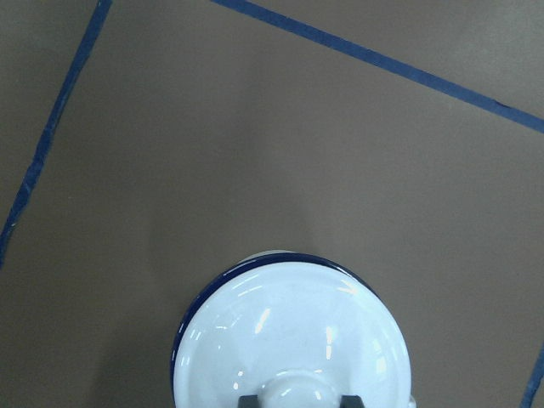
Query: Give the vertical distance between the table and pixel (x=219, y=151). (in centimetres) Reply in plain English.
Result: It's 0.0 centimeters up.
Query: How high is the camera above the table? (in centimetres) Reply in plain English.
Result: It's 28.8 centimeters up.
